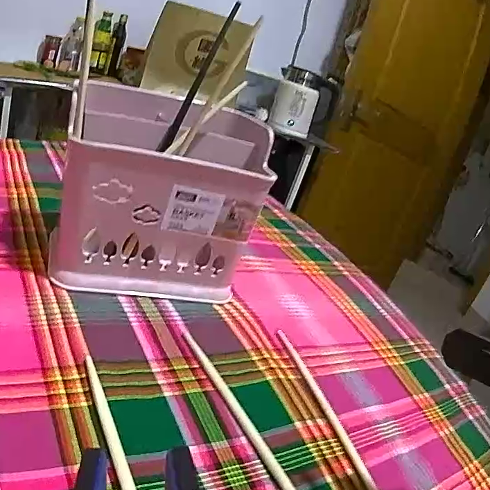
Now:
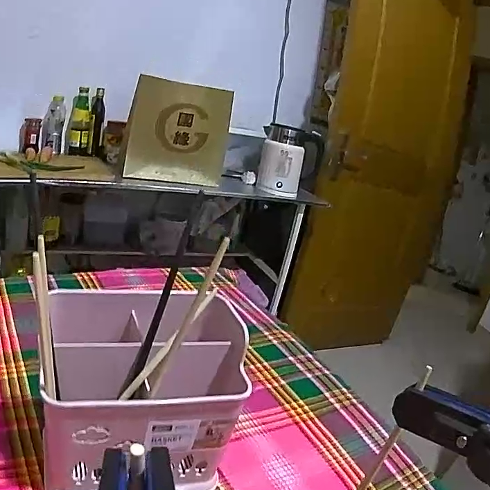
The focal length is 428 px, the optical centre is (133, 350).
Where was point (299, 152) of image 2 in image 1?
[314, 95]
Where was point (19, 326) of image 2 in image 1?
[31, 168]
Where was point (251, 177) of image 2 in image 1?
[263, 115]
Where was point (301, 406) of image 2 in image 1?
[311, 264]
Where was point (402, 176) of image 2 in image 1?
[411, 141]
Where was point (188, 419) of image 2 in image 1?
[212, 191]
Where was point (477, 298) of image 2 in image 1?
[470, 285]
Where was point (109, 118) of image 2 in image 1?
[128, 45]
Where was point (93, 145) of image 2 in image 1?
[111, 66]
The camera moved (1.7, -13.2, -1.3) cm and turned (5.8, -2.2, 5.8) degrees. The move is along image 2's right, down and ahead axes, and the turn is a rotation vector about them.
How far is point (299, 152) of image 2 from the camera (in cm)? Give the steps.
Same point in image 1: (314, 95)
Lens distortion: too large to triangulate
Depth by eye ~ 118.7 cm
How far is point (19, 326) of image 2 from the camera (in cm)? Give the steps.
Same point in image 1: (31, 168)
Lens distortion: too large to triangulate
Depth by eye ~ 52.1 cm
